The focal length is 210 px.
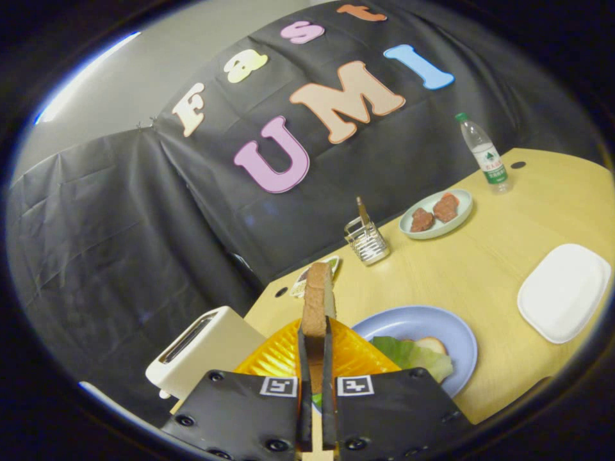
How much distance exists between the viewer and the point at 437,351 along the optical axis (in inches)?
6.01

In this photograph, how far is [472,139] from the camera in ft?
1.02

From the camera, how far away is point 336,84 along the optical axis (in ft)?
2.08

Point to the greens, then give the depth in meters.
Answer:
[412, 357], 0.162 meters

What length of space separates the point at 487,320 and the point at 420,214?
40.5cm

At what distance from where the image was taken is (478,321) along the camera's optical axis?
167mm

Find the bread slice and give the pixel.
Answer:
(318, 299)

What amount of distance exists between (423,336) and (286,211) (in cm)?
80.9

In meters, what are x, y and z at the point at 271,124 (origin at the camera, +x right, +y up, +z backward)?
(-0.163, 0.529, -0.796)

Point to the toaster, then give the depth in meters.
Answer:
[201,355], 0.204 meters

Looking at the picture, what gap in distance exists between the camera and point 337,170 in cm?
79.2

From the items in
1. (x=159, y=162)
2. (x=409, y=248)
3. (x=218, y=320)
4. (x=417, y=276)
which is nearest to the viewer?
(x=218, y=320)

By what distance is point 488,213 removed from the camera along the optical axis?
13.24 inches

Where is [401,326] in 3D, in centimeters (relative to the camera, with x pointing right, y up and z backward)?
(12.8, -15.0, -23.7)

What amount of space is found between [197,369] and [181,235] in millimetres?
824

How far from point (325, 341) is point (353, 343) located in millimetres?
16

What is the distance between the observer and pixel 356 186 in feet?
2.60

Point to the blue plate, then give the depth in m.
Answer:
[448, 332], 0.173 m

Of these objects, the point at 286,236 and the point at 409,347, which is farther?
the point at 286,236

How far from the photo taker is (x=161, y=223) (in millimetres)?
804
